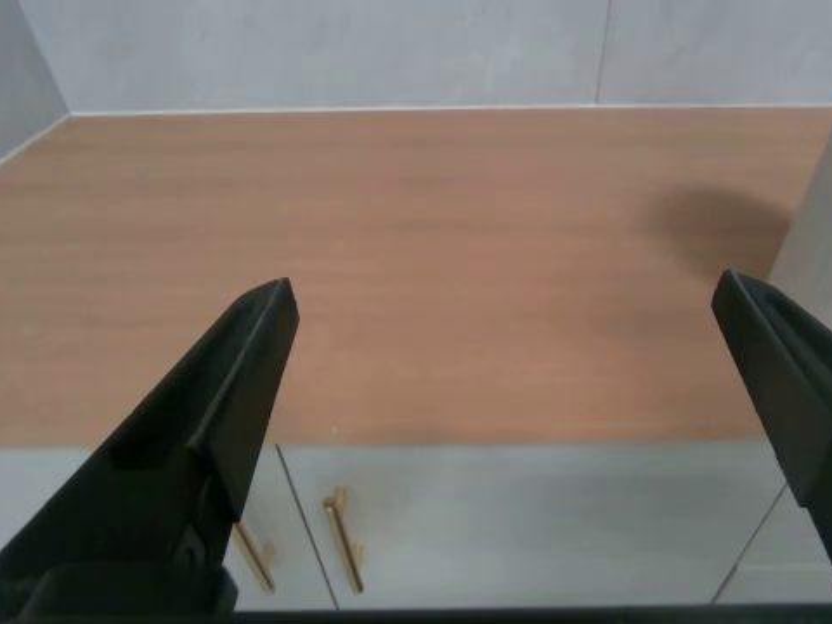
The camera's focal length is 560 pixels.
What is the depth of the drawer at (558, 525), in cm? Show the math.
Real size ≈ 37.2 cm
Edge pixels: (311, 527), (758, 524)
Apparent size = sqrt((758 - 311)^2 + (527 - 524)^2) = 447 px
Distance = focal length * real size / apparent size = 560 * 37.2 / 447 = 46.6 cm
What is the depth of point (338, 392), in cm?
38.4
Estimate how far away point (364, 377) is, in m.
0.395
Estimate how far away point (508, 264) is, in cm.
50.2
